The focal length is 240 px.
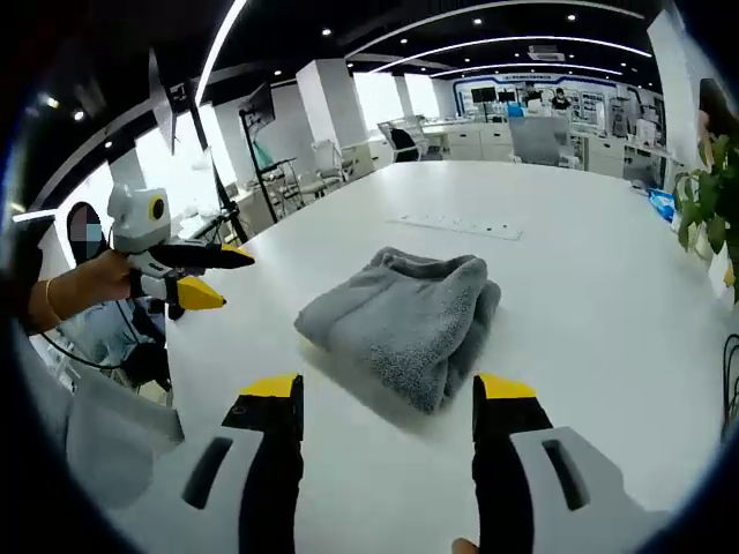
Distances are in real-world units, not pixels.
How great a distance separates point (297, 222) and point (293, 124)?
15.320 ft

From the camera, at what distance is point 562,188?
0.52 m

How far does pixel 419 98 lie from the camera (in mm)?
5655

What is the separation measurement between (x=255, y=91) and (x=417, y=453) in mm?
2265

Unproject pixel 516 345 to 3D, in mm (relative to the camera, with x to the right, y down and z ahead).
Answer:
(144, 82, 223)

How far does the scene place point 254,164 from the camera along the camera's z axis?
1.66m

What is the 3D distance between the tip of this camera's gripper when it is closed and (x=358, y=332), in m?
0.10

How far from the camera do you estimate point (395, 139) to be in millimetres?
2361

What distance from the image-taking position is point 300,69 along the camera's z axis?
3.32 metres

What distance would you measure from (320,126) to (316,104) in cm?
45.3

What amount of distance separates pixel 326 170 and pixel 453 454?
3490 millimetres

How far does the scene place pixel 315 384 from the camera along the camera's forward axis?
0.24m

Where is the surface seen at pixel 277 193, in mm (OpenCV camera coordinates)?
(-1037, -755, 2189)

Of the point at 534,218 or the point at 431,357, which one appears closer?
the point at 431,357

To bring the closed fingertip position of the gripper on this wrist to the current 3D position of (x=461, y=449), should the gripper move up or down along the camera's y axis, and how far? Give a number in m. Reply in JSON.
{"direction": "down", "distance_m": 0.096}

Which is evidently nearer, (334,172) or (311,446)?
(311,446)

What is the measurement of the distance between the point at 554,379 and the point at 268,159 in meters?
2.11

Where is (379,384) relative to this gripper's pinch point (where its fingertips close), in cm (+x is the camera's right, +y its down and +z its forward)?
(-1.4, 6.4, 10.3)

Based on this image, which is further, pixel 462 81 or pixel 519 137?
pixel 462 81

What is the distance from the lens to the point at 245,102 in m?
1.48

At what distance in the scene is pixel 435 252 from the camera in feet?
1.34

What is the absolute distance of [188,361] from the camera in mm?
308

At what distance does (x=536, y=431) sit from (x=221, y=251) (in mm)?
324

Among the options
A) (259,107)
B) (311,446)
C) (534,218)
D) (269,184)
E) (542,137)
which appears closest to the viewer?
(311,446)

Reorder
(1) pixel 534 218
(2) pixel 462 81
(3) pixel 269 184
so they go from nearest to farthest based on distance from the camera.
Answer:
(1) pixel 534 218
(3) pixel 269 184
(2) pixel 462 81

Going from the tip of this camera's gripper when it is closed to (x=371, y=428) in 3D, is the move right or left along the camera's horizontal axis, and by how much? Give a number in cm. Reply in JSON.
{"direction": "left", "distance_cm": 2.1}

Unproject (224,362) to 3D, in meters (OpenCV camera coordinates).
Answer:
(-0.240, 0.144, 0.295)
